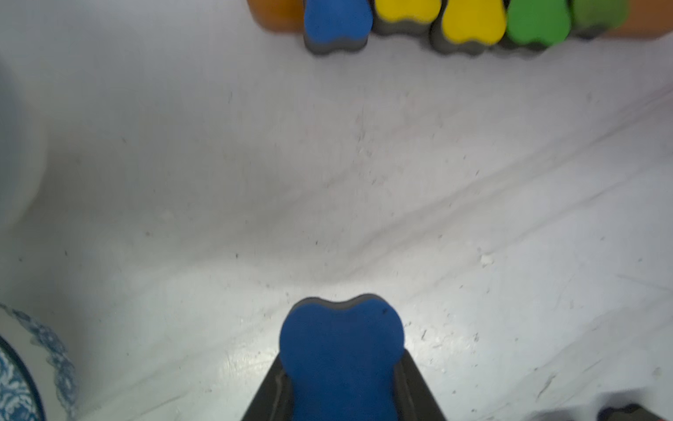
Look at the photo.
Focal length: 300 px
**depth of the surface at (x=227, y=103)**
About 18 centimetres from the camera.

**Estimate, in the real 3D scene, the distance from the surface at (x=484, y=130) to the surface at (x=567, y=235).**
About 9 centimetres, straight-line.

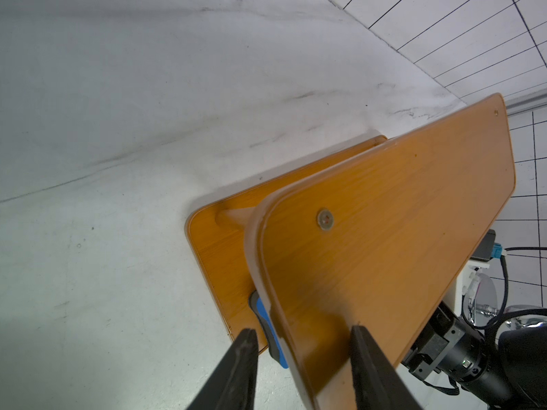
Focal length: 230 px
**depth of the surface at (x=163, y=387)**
About 19 centimetres from the camera.

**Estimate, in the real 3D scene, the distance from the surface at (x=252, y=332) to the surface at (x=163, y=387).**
About 15 centimetres, straight-line.

